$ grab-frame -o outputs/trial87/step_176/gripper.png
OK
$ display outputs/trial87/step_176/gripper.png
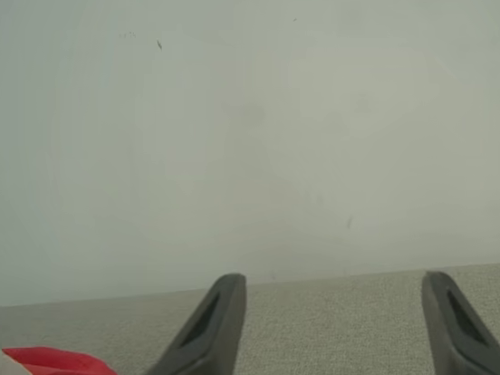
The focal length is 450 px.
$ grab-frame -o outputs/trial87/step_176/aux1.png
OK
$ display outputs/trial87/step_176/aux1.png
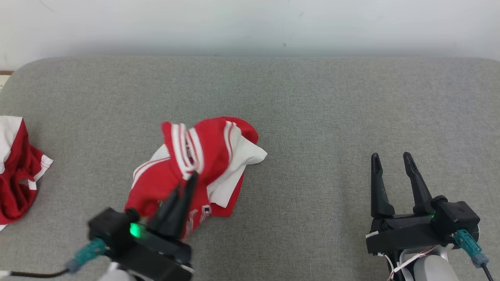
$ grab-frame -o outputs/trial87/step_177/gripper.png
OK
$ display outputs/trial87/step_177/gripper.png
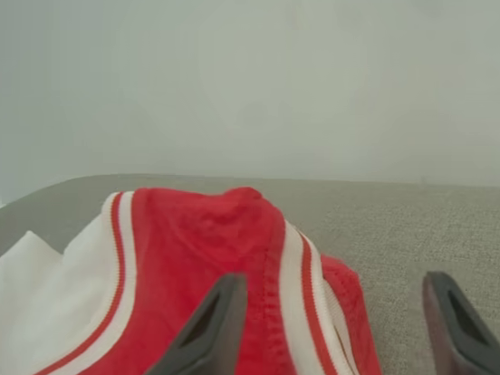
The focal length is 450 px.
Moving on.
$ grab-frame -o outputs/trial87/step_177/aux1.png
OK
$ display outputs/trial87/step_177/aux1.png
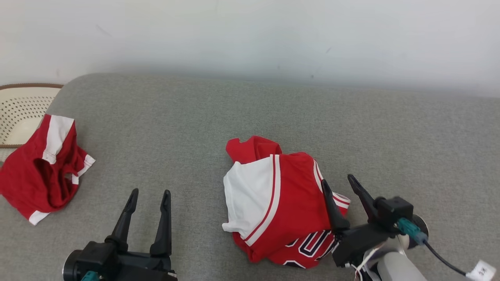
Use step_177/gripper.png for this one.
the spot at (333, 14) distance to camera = 0.49m.
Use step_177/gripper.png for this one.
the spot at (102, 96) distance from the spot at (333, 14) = 0.40m.
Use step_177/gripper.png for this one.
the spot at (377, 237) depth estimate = 0.29m.
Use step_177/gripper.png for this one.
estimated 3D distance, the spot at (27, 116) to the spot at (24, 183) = 0.17m.
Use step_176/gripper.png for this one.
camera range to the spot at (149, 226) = 0.61m.
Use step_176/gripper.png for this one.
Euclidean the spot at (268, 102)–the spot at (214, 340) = 0.44m.
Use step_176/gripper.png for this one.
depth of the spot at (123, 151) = 0.59m.
